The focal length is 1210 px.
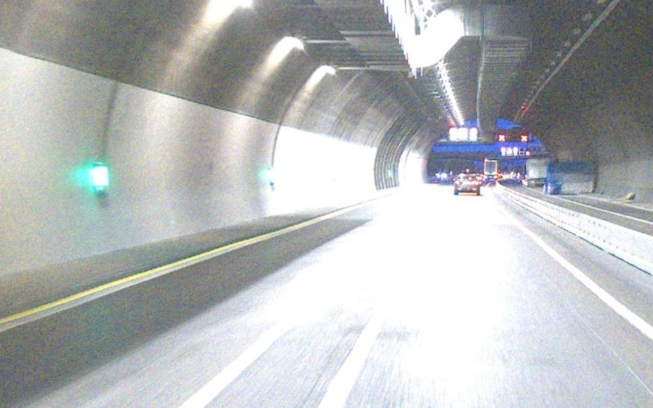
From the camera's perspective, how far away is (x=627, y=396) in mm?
8398

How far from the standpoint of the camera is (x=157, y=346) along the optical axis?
11200 millimetres

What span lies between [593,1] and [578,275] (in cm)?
2641

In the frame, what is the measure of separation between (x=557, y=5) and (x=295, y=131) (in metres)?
11.4

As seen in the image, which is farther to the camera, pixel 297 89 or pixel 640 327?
pixel 297 89

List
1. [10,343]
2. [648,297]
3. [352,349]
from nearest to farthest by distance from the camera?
[352,349], [10,343], [648,297]

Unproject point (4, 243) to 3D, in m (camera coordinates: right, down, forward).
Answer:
(-4.43, 0.52, 17.54)

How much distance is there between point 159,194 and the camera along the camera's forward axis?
26.8 m

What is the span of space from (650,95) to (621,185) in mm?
21767

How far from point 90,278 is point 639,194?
180ft

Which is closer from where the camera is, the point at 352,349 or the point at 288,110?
the point at 352,349

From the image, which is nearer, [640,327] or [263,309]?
[640,327]

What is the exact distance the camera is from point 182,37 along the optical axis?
25.0m

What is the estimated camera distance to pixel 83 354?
35.7 ft

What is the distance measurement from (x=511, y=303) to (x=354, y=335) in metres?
3.66

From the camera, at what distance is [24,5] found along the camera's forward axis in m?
16.8

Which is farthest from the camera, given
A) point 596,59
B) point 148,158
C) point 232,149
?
point 596,59

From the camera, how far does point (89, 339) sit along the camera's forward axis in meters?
11.8

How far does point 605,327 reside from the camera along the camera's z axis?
12.3 metres

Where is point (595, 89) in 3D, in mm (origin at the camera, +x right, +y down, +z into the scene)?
(15264, -6235, 67731)

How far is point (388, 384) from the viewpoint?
9.00 m

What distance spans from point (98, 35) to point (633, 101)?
45.3 m

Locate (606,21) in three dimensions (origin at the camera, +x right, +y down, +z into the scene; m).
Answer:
(10.96, -6.83, 46.70)
